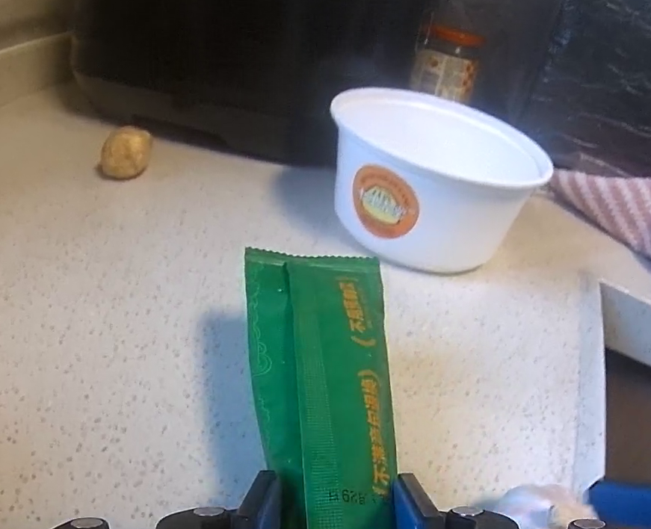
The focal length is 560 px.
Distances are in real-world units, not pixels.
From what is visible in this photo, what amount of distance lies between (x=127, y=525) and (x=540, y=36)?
51.1 centimetres

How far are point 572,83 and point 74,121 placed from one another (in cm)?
45.6

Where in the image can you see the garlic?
(532,503)

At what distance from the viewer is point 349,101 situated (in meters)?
0.367

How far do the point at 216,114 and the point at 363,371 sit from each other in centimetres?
31.5

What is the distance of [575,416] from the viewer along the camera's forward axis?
261 mm

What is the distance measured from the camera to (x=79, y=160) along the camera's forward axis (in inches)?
15.96

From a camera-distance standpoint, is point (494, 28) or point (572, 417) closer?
point (572, 417)

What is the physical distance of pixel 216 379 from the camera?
0.793 ft

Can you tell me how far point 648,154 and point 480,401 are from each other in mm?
351

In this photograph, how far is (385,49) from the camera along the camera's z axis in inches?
16.48

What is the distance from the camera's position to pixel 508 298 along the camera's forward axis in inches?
13.36

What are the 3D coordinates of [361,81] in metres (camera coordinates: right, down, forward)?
(0.027, -0.144, 0.421)

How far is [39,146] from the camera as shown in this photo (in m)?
0.419

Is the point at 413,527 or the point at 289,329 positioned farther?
the point at 289,329

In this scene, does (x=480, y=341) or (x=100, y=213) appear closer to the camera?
(x=480, y=341)

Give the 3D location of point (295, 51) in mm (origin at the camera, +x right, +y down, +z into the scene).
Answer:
(-22, -159, 397)

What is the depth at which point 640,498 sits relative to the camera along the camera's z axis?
0.546 ft
